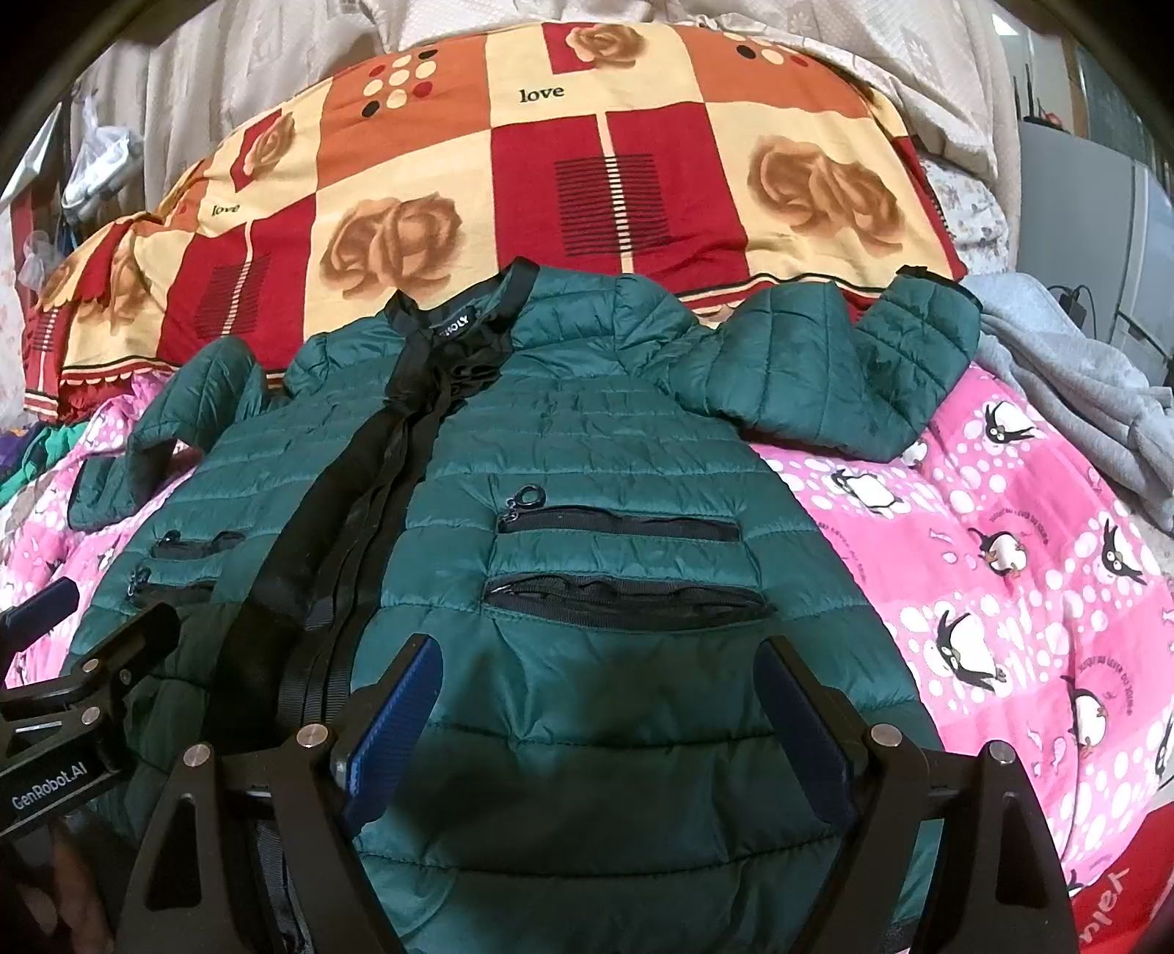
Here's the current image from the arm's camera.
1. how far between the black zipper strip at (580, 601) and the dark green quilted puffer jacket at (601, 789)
73 millimetres
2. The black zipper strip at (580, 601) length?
113 millimetres
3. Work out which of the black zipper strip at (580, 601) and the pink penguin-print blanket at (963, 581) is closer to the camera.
the black zipper strip
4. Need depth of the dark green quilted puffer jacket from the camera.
118 millimetres
